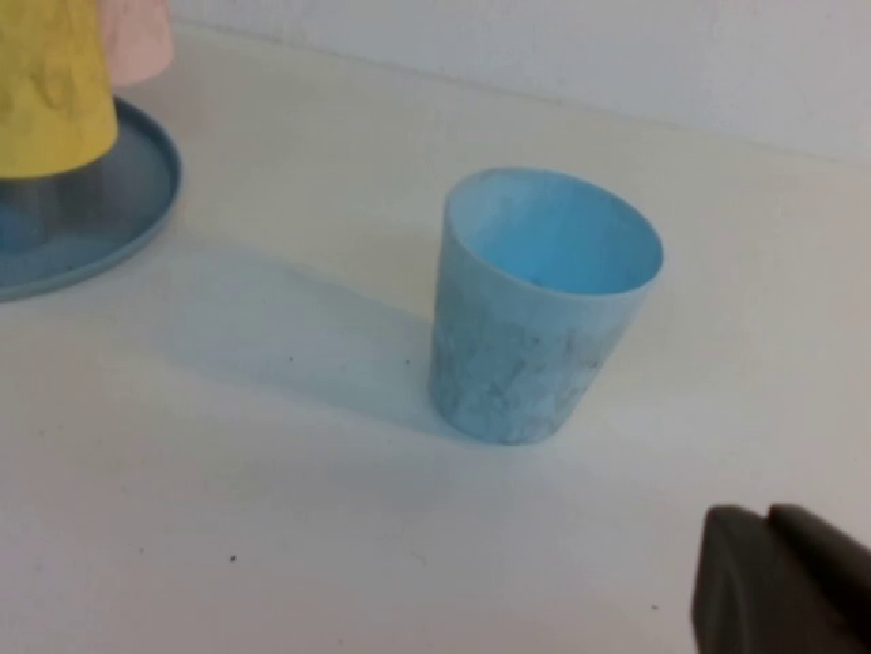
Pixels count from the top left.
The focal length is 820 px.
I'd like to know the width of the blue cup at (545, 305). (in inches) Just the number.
2.7
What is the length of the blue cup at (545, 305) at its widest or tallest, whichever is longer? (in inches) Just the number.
4.1
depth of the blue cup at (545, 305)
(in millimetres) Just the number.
260
